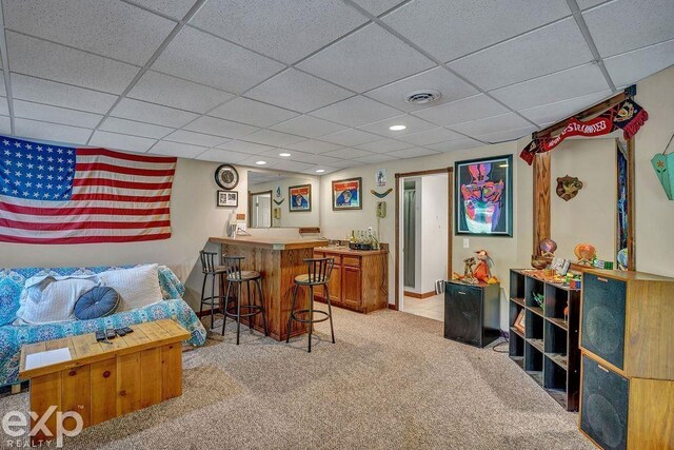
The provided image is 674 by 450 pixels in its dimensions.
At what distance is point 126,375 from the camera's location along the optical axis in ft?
8.08

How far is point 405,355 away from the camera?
3.42 meters

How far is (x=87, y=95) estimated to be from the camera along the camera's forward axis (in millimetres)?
2422

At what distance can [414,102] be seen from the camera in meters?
2.60

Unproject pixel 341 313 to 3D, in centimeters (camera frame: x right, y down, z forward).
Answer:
(7, 132, 497)

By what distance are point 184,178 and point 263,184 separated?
249cm

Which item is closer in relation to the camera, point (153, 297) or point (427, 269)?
point (153, 297)

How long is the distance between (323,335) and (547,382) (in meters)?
2.27

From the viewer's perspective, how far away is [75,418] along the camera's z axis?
226 centimetres

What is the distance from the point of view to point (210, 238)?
505 centimetres

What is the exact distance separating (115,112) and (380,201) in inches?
144

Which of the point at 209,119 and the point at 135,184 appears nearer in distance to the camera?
the point at 209,119

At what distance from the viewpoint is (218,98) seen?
2.52 m

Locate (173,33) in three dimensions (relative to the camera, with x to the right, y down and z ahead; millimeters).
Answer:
(-811, -949, 1649)

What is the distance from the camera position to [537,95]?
96.6 inches

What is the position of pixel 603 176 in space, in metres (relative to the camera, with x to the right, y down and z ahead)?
(2.66, -0.48, 3.32)

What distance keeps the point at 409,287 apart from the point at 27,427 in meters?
5.26

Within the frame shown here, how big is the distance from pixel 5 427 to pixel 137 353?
2.93 feet

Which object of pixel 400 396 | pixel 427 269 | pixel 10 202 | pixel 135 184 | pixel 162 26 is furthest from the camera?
pixel 427 269

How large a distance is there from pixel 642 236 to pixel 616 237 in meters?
1.17

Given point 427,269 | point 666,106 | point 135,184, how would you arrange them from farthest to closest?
point 427,269 > point 135,184 > point 666,106

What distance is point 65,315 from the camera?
3.18 m
